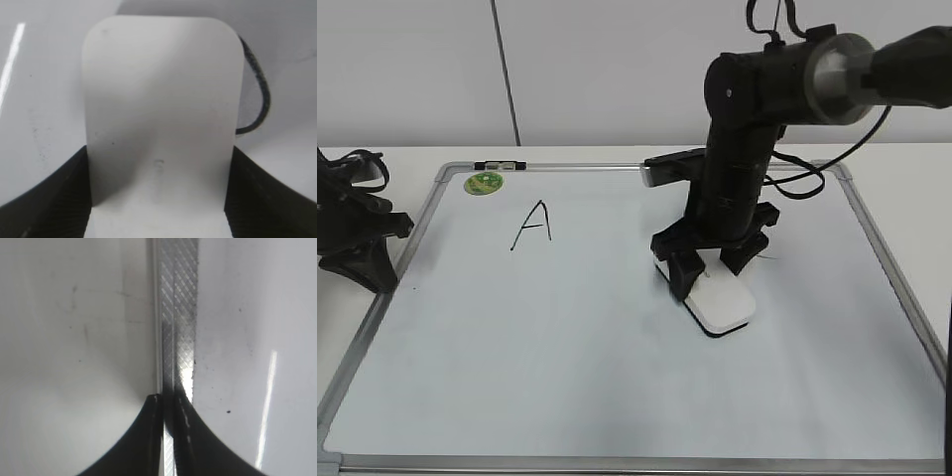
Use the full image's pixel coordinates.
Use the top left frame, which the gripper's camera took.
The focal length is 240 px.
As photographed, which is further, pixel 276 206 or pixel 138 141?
pixel 138 141

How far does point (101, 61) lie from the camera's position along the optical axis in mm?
92

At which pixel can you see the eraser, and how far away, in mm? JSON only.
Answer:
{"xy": [158, 99], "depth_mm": 94}

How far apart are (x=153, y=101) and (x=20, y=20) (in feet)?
0.318

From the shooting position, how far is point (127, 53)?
9.1cm

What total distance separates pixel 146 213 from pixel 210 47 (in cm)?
7.5

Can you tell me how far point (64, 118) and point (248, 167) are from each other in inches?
4.40

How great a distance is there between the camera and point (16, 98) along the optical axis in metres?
0.153

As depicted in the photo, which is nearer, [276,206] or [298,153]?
[276,206]

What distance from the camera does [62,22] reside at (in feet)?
0.434

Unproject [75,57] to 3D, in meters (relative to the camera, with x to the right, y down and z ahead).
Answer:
(-0.047, -0.030, 0.138)

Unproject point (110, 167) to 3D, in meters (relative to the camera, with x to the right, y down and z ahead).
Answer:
(-0.021, 0.024, 0.102)

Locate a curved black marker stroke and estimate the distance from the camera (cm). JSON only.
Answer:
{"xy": [266, 95], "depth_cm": 13.2}

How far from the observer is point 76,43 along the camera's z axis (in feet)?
0.444

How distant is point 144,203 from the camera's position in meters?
0.106

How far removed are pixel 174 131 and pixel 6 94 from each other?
0.117m

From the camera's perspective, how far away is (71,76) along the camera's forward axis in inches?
5.63

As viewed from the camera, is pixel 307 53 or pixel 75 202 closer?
pixel 75 202

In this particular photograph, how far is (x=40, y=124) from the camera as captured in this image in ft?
0.516
